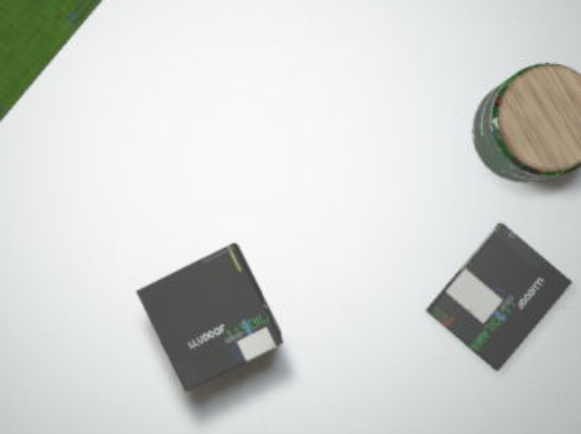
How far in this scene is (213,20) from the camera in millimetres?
1438

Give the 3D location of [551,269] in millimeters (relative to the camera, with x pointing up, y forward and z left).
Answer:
(-40, 1412, -198)

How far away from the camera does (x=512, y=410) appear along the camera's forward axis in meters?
1.436

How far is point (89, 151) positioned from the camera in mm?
1435

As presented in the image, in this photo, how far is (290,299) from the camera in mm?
1435

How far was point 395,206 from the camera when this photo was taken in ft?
4.715

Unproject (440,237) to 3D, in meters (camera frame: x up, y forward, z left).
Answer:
(-0.016, 1.437, -0.116)

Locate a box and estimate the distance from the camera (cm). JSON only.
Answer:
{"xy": [498, 296], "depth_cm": 141.1}

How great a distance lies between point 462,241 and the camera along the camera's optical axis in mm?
1437

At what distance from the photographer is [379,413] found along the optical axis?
4.706ft

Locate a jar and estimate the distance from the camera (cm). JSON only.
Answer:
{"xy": [538, 124], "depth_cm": 128.7}

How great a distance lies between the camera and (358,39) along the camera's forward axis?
143.9cm
